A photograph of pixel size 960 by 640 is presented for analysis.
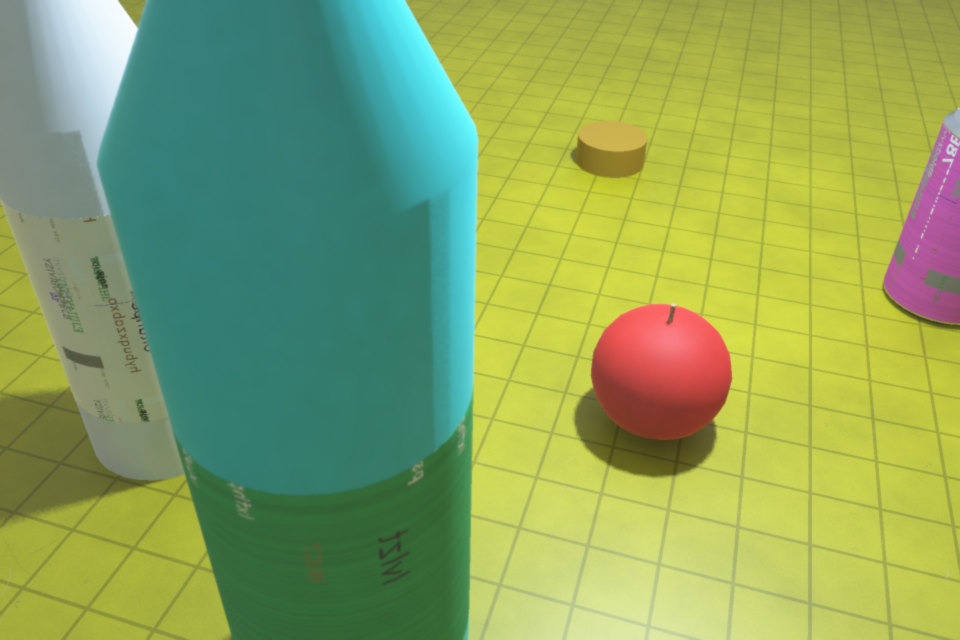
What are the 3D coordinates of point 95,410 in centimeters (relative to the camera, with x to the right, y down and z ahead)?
(-17.9, 4.2, 39.4)

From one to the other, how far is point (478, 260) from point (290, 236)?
0.413 metres

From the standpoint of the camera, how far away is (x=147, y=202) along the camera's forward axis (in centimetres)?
17.2

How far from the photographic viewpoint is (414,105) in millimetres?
178

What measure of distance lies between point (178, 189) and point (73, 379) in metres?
0.259

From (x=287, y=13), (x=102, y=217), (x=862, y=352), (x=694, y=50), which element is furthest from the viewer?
(x=694, y=50)

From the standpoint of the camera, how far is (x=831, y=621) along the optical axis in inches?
14.32

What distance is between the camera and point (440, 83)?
189 mm

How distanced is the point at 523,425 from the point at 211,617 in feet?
0.593

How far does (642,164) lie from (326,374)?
539mm

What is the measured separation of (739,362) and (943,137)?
0.173 meters

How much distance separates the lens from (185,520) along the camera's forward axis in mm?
400

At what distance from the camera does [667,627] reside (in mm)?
360

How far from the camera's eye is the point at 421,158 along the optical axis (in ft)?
0.586

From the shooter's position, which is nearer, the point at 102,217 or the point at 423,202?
the point at 423,202

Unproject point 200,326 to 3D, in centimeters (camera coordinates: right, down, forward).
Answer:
(-6.1, 0.1, 18.5)

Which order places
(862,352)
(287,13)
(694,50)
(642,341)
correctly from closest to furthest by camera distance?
(287,13) → (642,341) → (862,352) → (694,50)

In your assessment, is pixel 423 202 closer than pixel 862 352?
Yes

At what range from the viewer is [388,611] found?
0.832 ft

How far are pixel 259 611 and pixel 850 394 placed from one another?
1.177 ft

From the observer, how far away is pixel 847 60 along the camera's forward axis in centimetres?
89.0

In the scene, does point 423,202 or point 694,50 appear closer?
point 423,202

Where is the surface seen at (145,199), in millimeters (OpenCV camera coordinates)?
(-68, -24, 172)
